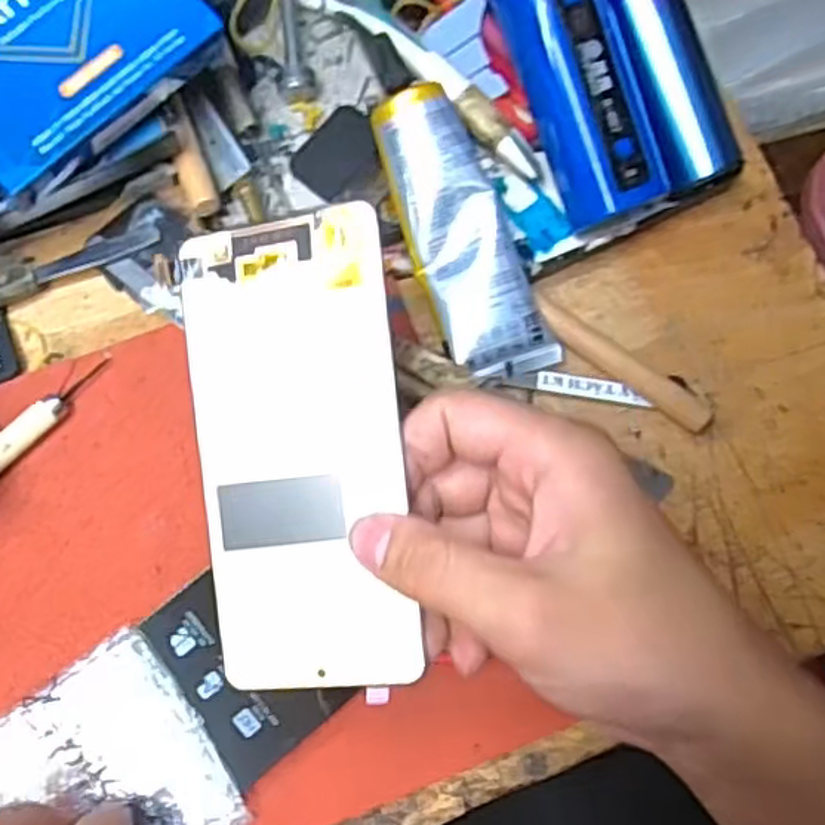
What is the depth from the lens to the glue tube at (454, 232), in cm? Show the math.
Opposite edges: (400, 91), (514, 374)
Real span parallel to the image plane ≈ 11.9 cm
Span in the image = √((514 - 400)² + (374 - 91)²) = 305 px
Focal length ≈ 860 px
Depth = focal length × real span / span in the image = 860 × 11.9 / 305 = 33.6 cm
